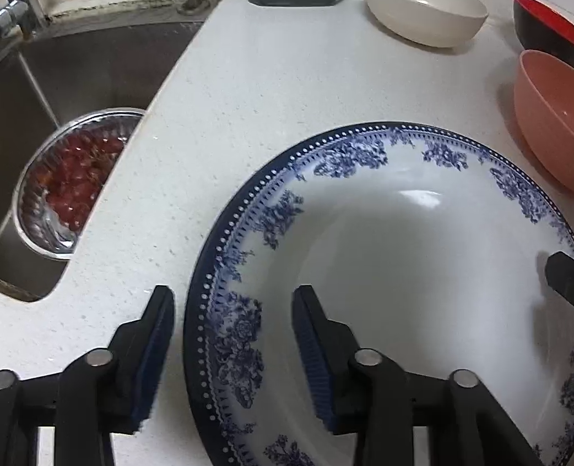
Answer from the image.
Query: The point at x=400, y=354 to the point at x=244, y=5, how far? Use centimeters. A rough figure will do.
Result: 34
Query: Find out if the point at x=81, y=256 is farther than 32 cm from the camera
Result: No
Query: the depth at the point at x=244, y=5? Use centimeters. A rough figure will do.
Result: 30
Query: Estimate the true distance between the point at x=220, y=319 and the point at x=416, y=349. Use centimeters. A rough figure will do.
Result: 8
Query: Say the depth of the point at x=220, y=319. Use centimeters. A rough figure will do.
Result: 12
